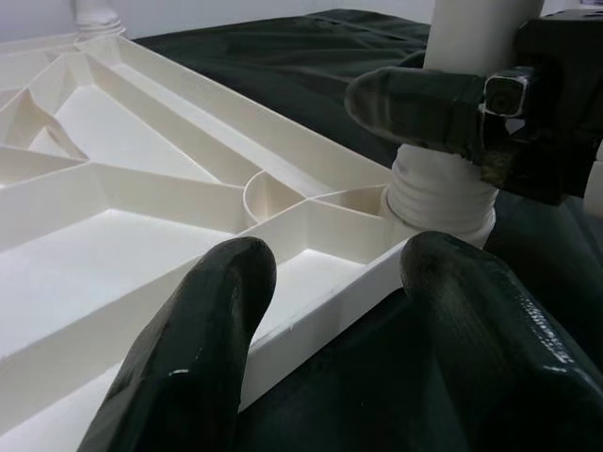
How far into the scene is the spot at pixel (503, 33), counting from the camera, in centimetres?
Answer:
12.1 centimetres
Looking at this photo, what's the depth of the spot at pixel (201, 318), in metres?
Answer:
0.063 metres
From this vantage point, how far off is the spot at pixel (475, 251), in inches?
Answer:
3.2 inches
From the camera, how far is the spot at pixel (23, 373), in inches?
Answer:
4.4 inches
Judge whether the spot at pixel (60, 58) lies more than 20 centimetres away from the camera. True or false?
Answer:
true
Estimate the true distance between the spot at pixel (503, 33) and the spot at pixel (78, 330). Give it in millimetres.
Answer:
168 millimetres
